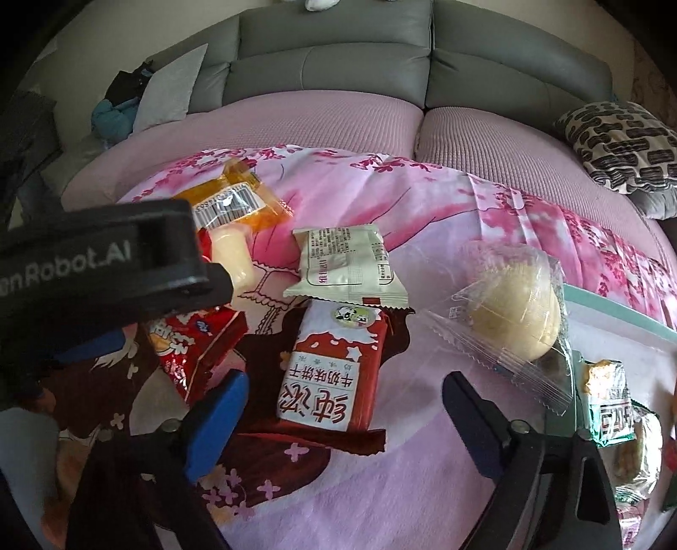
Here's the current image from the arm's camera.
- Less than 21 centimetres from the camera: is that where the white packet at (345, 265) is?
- Yep
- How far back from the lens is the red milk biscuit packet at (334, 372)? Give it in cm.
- Around 10.7 centimetres
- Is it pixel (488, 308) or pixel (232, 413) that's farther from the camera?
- Pixel (488, 308)
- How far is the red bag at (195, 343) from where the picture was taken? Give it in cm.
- Around 10.8 centimetres
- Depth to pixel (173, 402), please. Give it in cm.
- Around 11.8 centimetres
